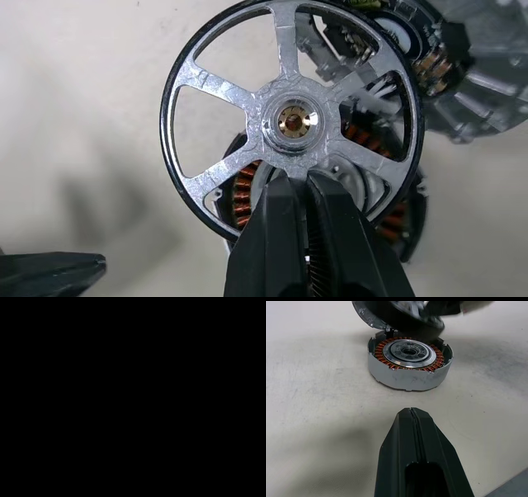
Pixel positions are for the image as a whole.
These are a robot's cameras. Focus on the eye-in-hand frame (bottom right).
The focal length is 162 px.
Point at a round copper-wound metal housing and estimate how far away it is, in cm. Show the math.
Pixel: (409, 362)
Edge pixels: (368, 354), (449, 368)
Size in the image = sqrt((449 - 368)**2 + (368 - 354)**2) = 82 px
Physical size ~ 8.3 cm
Distance from the camera = focal length * physical size / size in the image = 162 * 8.3 / 82 = 16.4 cm
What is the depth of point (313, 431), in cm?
12.4
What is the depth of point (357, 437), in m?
0.124
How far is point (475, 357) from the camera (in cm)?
22.3
